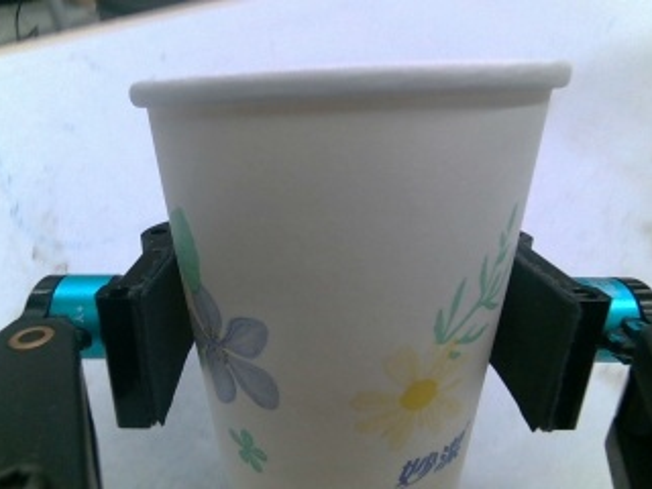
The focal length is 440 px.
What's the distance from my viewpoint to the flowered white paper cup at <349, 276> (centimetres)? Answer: 5.5
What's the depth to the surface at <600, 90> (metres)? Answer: 0.261
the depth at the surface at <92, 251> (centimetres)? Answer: 16.0
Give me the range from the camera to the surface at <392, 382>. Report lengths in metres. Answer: 0.064
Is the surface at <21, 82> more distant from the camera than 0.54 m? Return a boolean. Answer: False
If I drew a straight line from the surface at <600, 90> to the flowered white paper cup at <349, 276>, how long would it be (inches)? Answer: 10.7
